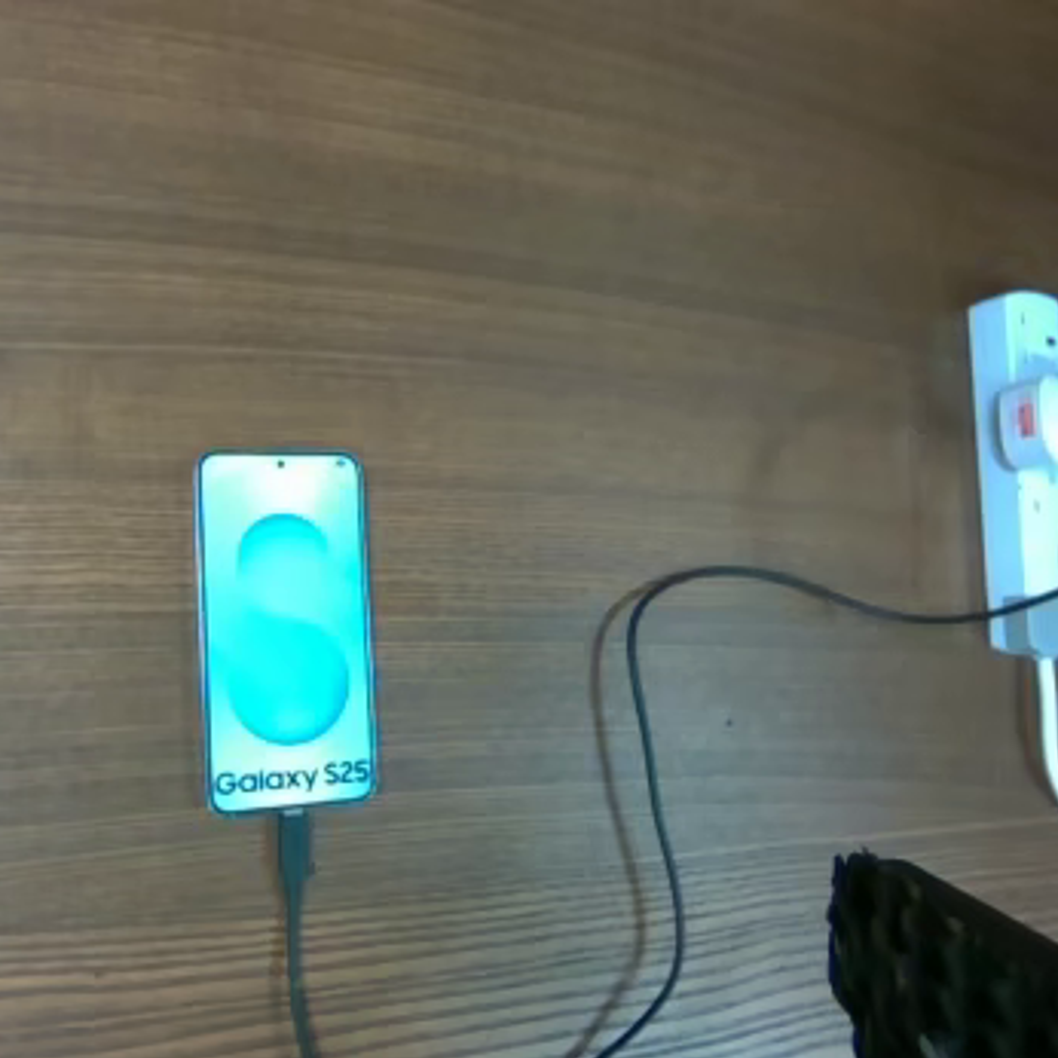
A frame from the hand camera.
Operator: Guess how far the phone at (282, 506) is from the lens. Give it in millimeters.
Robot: 413 mm
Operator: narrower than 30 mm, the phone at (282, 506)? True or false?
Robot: False
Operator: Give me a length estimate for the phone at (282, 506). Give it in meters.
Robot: 0.14 m
